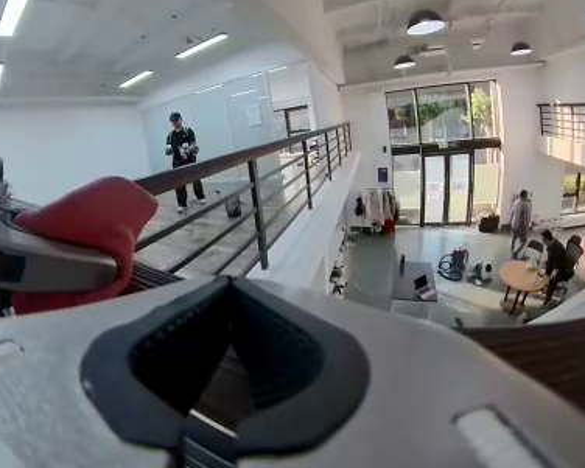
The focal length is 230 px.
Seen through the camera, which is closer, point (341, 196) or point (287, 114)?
point (341, 196)

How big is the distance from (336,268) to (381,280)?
1591 mm

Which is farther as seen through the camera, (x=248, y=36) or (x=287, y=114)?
(x=287, y=114)

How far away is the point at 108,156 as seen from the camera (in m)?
4.706

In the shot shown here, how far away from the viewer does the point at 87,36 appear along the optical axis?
2.217 m

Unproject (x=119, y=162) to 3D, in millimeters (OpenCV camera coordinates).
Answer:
(-4675, -1731, 5031)

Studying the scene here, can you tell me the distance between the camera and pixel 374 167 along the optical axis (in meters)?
6.924

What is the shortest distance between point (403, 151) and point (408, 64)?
2826mm

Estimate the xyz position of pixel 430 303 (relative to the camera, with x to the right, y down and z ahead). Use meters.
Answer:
(2.348, 1.266, 4.055)

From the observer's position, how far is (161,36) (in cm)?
313.0

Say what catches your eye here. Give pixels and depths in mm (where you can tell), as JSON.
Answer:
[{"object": "rail", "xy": [280, 156]}, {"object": "cloth", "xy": [81, 223], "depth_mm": 117}]

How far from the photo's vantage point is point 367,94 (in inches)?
237.93

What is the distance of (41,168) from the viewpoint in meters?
3.316

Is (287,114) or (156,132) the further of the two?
(287,114)

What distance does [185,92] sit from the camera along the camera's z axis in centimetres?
449.4

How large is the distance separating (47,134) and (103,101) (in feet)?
5.711

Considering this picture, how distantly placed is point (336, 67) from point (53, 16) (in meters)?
5.828

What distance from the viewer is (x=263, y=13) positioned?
1347 millimetres
